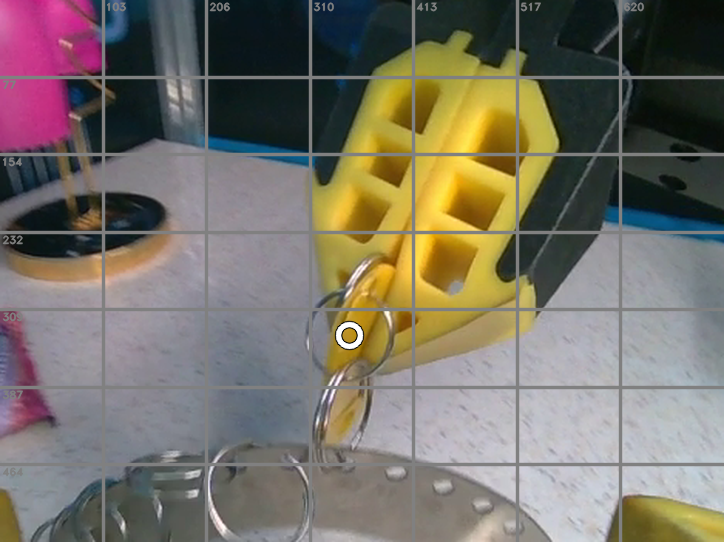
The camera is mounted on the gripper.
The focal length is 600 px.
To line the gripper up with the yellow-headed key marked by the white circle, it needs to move 0.7 centimetres right.
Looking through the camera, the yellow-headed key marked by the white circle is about 12.1 centimetres away.
